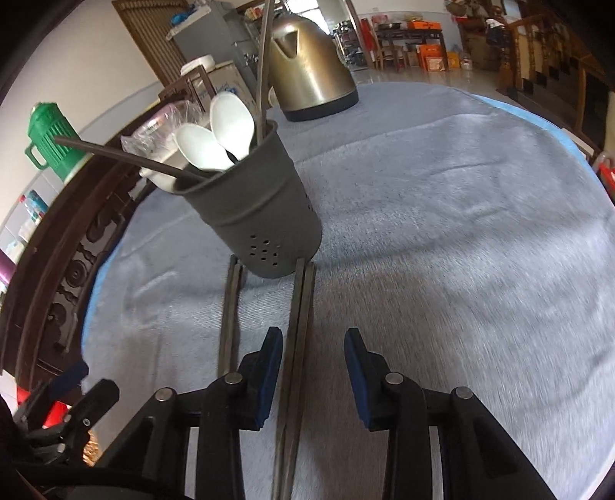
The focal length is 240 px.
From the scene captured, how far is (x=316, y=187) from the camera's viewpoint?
230mm

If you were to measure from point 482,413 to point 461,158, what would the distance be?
237mm

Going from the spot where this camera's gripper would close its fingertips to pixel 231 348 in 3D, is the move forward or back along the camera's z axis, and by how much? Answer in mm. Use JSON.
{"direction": "forward", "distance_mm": 29}

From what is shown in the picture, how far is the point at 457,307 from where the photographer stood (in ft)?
0.41

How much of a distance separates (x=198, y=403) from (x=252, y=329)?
0.10 metres

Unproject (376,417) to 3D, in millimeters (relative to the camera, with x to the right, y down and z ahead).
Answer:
(21, 47, 63)

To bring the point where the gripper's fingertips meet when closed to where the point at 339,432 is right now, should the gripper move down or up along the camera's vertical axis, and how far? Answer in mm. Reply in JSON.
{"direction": "down", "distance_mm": 54}

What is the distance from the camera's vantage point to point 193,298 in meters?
0.20

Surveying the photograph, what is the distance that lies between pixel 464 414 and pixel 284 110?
481mm

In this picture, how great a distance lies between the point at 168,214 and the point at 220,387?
0.36 m

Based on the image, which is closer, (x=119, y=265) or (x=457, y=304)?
(x=457, y=304)

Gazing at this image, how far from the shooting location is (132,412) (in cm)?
15.4

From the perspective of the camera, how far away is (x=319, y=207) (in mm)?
211

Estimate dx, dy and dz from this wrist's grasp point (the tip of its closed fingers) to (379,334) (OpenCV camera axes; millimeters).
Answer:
(40, 1, 5)

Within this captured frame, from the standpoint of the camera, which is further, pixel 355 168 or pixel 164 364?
pixel 355 168

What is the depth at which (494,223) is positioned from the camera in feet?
0.46

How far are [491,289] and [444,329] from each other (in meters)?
0.04

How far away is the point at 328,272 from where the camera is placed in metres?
0.17

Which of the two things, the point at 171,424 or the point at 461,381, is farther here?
the point at 461,381

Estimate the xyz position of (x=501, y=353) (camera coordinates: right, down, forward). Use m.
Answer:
(0.111, 0.048, 0.099)

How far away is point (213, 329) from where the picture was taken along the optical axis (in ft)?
0.58

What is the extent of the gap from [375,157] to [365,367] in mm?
220

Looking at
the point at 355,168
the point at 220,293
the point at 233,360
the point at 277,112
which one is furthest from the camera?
the point at 277,112

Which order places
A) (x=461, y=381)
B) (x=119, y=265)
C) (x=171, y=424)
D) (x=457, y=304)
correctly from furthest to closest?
(x=119, y=265) → (x=457, y=304) → (x=461, y=381) → (x=171, y=424)

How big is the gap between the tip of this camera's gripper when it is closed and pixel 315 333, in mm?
19

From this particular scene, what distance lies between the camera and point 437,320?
0.12 meters

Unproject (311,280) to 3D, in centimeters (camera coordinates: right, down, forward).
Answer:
(0.0, 0.7, 16.5)
